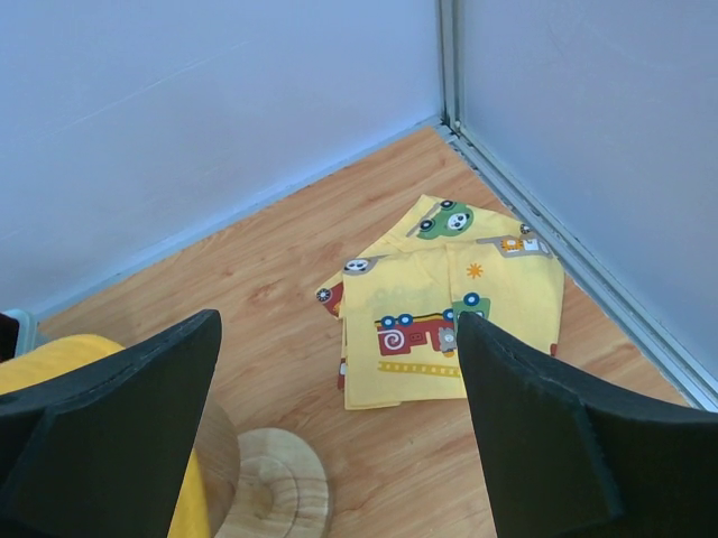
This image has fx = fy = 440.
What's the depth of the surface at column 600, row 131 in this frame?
approx. 0.471 m

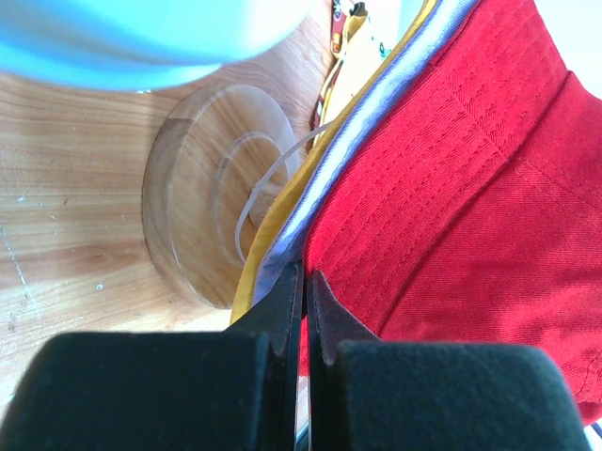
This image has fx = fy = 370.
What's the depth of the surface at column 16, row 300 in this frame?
approx. 0.149 m

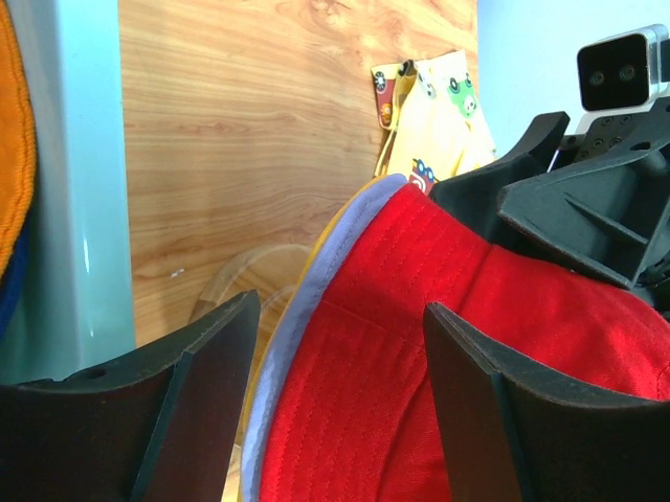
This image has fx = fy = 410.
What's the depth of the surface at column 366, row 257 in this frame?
approx. 0.158 m

